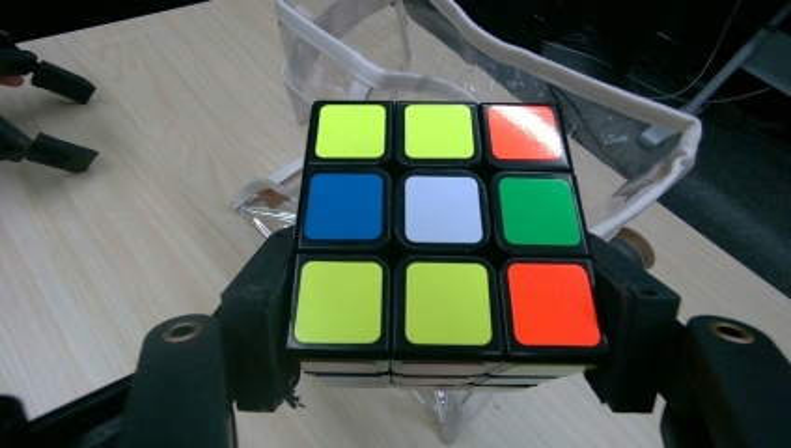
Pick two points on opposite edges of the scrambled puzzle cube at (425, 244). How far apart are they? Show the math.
Actual size ≈ 5.2 cm
Edges: (295, 243), (586, 247)
Size in the image = √((586 − 295)² + (247 − 243)²) = 291 px
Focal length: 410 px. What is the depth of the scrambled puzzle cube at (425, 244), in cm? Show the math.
Depth = focal length × actual size ÷ size in the image = 410 × 5.2 ÷ 291 = 7.3 cm
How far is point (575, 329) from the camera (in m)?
0.066
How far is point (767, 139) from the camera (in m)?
1.717
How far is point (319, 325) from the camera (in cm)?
6.6
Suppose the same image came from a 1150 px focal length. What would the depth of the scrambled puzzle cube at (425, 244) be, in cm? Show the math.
Depth = focal length × actual size ÷ size in the image = 1150 × 5.2 ÷ 291 = 20.5 cm
